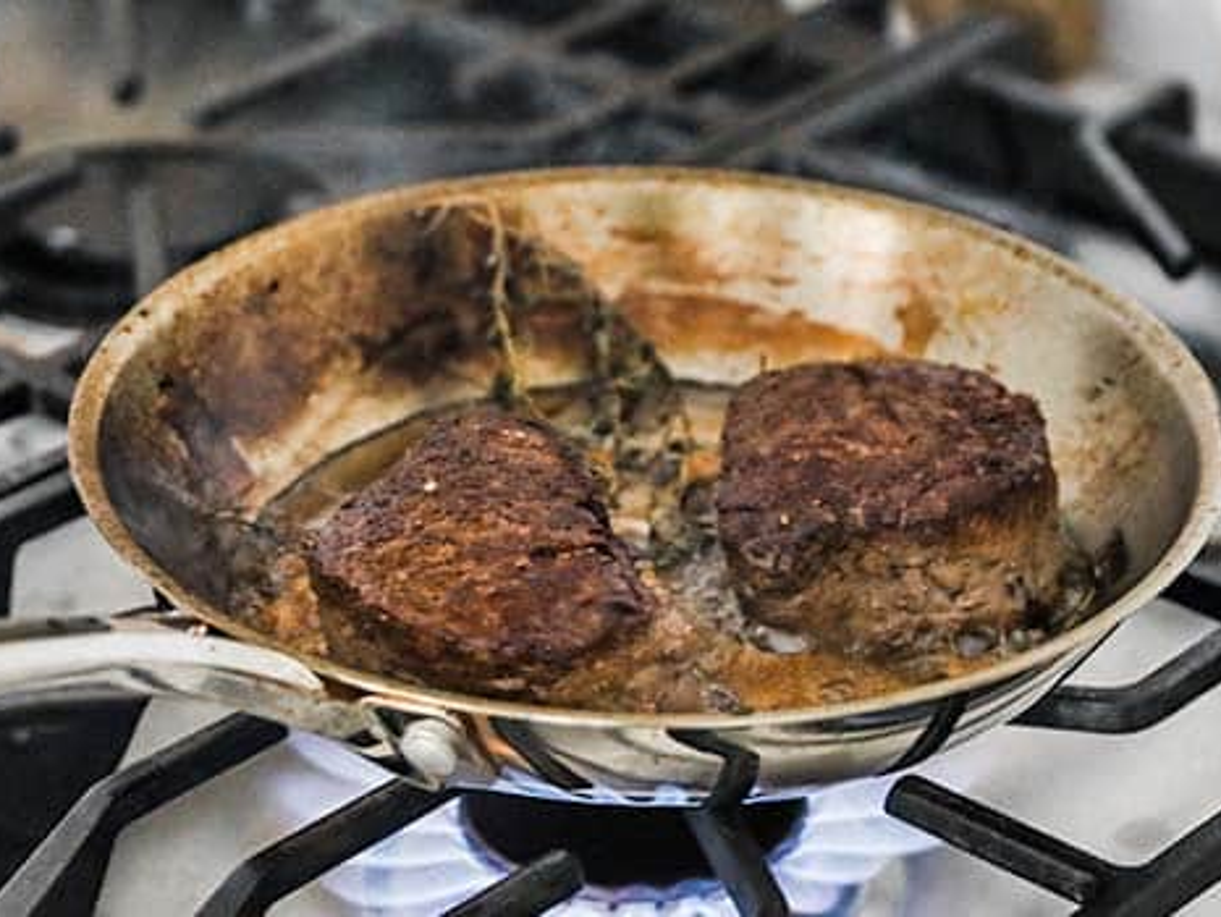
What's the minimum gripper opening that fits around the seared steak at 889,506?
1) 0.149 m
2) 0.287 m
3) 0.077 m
3

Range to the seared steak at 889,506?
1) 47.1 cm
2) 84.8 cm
2

